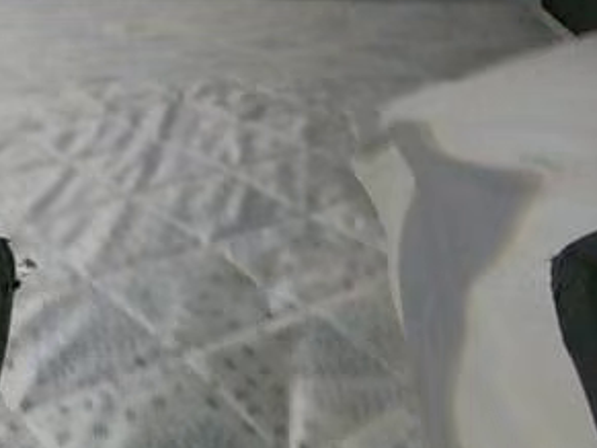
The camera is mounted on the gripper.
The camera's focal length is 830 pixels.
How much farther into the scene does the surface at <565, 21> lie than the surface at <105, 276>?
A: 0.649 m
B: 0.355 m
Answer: A: 0.649 m
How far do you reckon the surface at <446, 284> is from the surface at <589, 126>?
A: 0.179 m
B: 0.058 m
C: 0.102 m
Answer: C: 0.102 m
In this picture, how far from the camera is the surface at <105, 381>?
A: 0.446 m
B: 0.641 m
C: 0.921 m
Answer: A: 0.446 m
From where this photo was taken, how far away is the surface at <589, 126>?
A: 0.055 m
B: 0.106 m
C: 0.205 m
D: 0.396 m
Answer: D: 0.396 m
